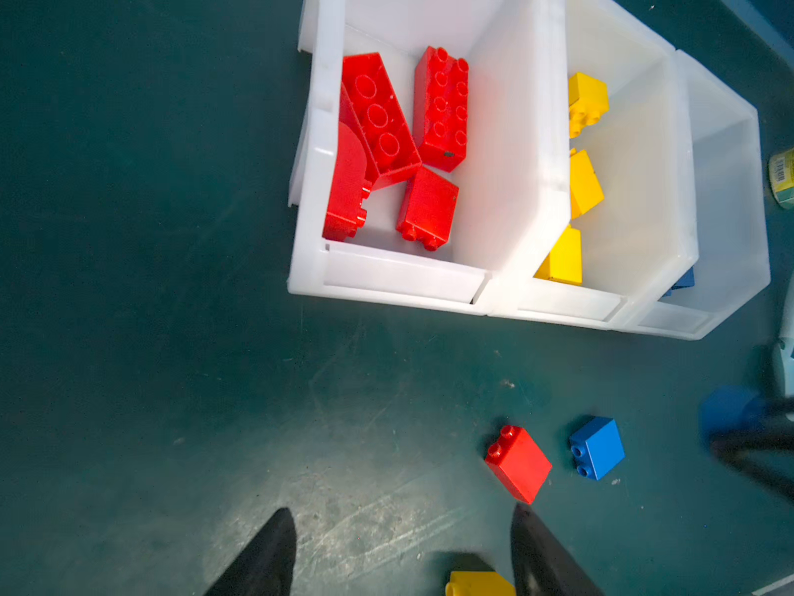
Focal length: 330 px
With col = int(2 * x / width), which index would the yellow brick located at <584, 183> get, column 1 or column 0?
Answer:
column 1
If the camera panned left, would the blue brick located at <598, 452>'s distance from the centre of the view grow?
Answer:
yes
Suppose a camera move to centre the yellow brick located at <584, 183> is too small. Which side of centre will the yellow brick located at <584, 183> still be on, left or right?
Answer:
right
